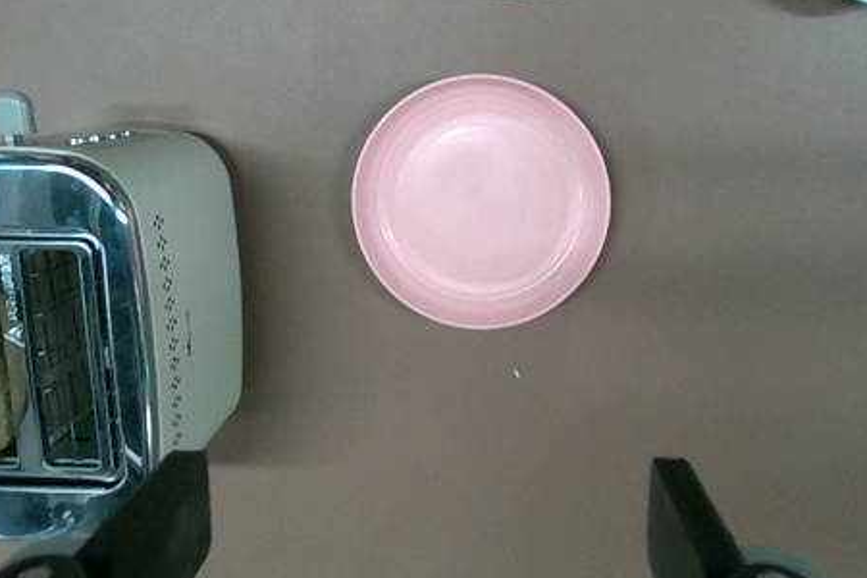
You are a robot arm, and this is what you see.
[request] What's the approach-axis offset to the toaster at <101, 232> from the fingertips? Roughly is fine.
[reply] 27 centimetres more.
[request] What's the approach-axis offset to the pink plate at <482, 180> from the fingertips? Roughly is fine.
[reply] 43 centimetres more.
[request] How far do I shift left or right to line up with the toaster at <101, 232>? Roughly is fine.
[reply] Roughly 21 centimetres to the left for the toaster at <101, 232>.
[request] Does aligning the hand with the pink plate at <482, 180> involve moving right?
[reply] Yes.
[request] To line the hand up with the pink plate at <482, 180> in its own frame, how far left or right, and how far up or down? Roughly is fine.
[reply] Aligning the claw with the pink plate at <482, 180> in the gripper frame takes 1 centimetre to the right and 5 centimetres up.
